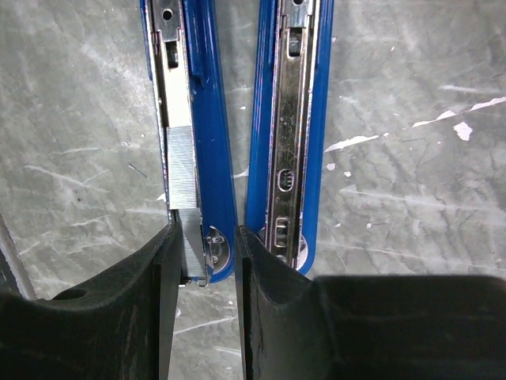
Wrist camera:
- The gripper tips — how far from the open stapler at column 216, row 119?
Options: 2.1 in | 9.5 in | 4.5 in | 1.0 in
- 2.1 in
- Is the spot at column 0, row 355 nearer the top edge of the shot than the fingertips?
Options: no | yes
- no
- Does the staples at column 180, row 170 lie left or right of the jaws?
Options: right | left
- left
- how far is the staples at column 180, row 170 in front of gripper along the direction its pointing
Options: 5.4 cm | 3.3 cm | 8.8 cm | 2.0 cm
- 2.0 cm
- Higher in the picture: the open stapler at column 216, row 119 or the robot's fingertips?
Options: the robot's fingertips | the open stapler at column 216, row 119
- the open stapler at column 216, row 119
